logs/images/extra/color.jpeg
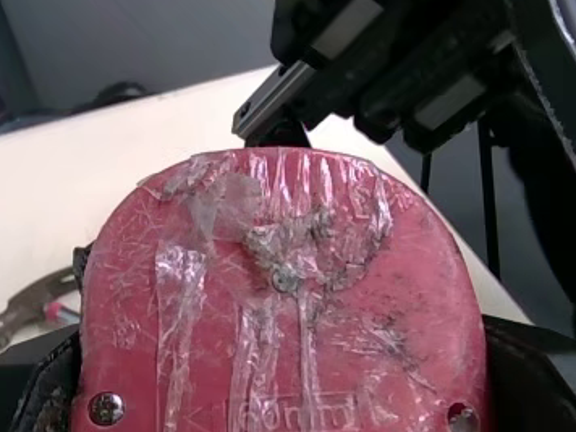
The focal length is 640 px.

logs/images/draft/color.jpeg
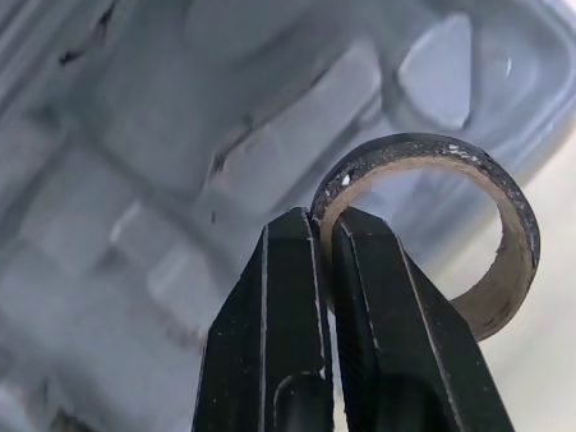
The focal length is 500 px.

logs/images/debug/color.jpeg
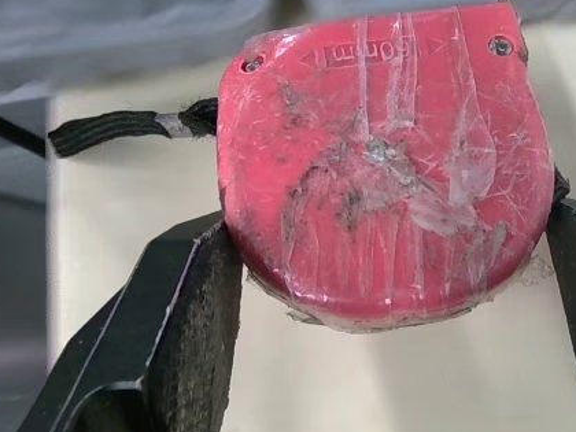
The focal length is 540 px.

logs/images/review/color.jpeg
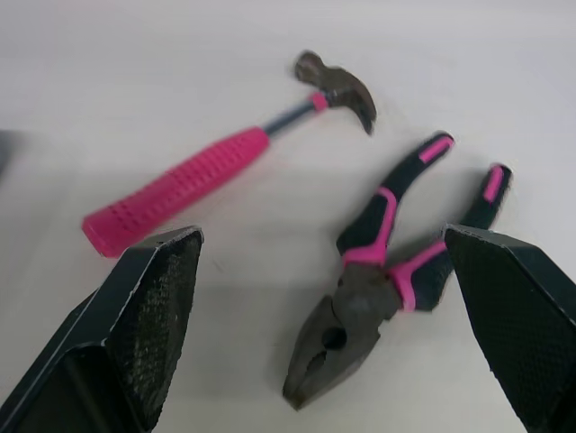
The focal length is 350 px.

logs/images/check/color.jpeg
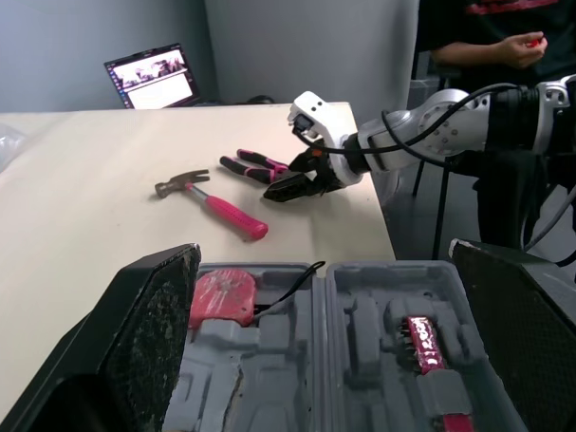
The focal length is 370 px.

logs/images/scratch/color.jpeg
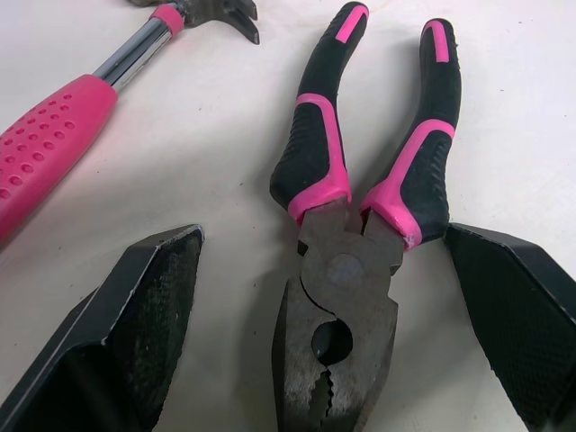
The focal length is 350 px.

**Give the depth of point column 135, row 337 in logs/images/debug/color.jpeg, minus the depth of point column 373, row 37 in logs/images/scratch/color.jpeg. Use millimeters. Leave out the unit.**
-78

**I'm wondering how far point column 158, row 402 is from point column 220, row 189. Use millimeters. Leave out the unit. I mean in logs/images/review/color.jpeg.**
124

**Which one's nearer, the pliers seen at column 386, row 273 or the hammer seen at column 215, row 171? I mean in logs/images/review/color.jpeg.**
pliers

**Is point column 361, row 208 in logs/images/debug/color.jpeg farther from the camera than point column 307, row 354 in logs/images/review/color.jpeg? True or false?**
false

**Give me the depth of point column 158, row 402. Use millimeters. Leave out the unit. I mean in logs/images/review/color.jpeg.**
68

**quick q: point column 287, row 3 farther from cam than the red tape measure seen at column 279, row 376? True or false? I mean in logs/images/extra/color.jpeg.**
true

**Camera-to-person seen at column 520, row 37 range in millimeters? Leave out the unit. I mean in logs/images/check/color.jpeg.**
887

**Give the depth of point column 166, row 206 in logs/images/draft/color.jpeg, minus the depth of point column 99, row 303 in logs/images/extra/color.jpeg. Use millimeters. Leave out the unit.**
52

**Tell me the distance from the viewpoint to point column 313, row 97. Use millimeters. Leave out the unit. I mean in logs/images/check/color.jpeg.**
425

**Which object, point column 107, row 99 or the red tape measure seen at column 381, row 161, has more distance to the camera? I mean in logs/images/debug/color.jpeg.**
point column 107, row 99

